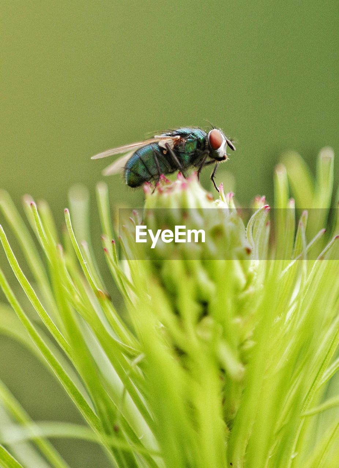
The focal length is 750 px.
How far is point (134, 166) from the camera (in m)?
0.059
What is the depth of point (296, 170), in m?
0.048
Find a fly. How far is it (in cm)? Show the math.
Location: (168, 155)
Opposite edges: (91, 158), (232, 143)
Apparent size = √((232 - 91)² + (158 - 143)²) = 142 px
Real size ≈ 1.1 cm
Distance = focal length · real size / apparent size = 750 · 1.1 / 142 = 5.8 cm
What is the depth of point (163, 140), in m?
0.058
